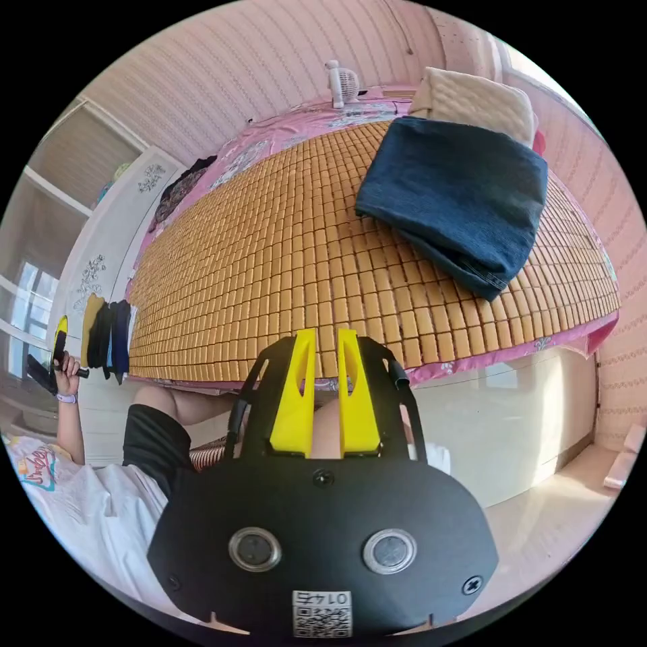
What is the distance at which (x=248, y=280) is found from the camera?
0.322 metres

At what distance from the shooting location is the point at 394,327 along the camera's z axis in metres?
0.218

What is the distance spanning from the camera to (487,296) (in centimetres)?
17.1

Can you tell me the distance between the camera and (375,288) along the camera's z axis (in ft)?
0.779

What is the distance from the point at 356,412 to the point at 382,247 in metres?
0.245

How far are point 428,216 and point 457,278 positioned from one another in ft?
0.274

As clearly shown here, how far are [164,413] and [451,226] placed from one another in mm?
746

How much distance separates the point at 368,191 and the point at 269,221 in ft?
0.706

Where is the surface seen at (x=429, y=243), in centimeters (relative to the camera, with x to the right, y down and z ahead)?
(12.5, -10.5, 19.6)

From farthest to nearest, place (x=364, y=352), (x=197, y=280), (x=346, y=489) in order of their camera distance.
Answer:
(x=197, y=280), (x=364, y=352), (x=346, y=489)

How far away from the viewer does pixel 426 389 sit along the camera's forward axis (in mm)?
560

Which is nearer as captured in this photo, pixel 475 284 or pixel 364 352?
pixel 364 352

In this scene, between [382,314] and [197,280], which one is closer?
[382,314]

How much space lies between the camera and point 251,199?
1.340 ft

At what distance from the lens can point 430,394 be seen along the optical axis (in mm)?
552

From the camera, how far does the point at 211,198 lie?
531 mm

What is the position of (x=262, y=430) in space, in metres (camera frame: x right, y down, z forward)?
(-0.023, 0.036, 0.061)

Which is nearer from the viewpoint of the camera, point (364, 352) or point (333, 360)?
point (364, 352)

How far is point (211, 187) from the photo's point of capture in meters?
0.579

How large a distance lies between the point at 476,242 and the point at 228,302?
39.5cm

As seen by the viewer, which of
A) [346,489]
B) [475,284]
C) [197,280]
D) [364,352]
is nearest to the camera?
[346,489]

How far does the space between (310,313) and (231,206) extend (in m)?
0.455

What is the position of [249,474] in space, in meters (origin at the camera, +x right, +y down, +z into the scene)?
(-0.023, 0.042, 0.044)
